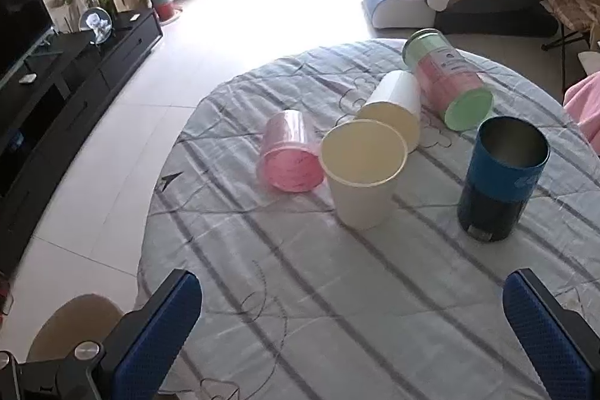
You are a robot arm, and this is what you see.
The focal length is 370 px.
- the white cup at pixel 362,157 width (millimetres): 68
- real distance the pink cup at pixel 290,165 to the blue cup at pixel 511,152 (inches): 8.3
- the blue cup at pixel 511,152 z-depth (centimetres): 31.2
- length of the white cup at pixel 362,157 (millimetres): 97
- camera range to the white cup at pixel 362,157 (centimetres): 31.7
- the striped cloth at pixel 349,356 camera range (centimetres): 27.7
